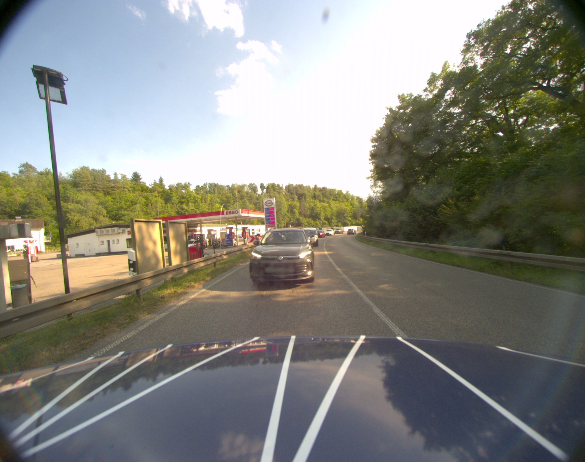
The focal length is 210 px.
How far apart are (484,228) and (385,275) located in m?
6.74

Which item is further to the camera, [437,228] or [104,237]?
[104,237]

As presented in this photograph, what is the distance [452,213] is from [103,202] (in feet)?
337

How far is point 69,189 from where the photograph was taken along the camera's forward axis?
78.2 metres

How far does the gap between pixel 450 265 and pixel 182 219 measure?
32901 millimetres

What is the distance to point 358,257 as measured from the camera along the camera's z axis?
39.4ft

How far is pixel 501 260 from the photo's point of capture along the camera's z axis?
6.57 meters

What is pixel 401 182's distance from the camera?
79.9 ft

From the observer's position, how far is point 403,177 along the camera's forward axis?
23.0 meters

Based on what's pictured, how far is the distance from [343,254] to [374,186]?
3790cm

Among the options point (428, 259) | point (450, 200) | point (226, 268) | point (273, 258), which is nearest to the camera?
point (273, 258)

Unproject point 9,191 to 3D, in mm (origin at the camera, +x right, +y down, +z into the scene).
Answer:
(-94212, -13962, 68149)

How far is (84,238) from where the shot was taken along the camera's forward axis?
3376 centimetres

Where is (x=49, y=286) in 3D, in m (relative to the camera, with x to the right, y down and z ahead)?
(-12.53, 2.74, 10.55)

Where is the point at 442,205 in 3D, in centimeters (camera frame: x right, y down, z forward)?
(1009, -187, 1389)

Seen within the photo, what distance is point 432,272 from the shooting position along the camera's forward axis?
747 cm

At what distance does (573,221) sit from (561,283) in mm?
1868

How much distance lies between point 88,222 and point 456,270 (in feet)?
285

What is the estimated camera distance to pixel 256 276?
5.29 metres

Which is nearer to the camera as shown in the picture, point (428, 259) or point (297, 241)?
point (297, 241)

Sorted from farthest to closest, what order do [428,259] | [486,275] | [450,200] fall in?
[450,200] > [428,259] > [486,275]

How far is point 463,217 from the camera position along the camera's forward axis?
1204cm

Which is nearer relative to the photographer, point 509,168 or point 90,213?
point 509,168
